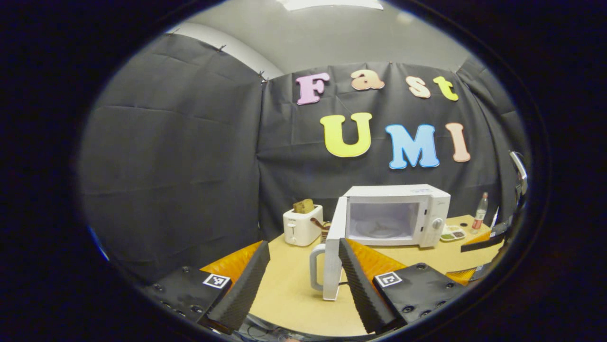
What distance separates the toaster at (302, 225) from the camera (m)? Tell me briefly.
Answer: 0.602 metres from the camera.
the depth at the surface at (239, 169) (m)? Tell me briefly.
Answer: 0.916 metres, roughly.
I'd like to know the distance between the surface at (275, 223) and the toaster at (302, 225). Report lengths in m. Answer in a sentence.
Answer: The distance is about 0.553 metres.
